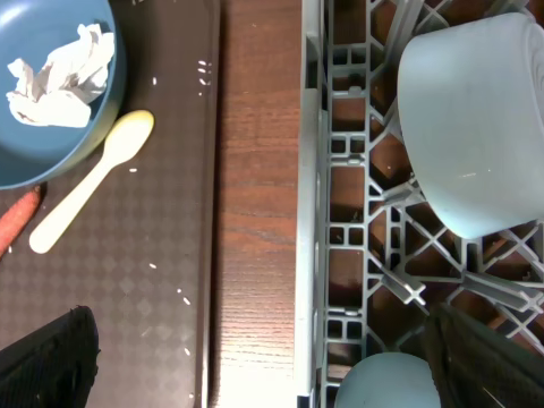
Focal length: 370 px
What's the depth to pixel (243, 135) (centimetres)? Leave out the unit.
30.3

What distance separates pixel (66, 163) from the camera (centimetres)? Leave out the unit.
27.7

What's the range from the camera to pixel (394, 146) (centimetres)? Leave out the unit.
27.7

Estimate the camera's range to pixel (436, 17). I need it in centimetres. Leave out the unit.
25.9

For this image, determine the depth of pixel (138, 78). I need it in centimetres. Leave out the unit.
31.7

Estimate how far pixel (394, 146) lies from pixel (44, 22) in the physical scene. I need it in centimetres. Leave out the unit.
33.3

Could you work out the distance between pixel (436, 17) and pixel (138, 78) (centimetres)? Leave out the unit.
23.9

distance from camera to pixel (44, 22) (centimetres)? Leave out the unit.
32.9

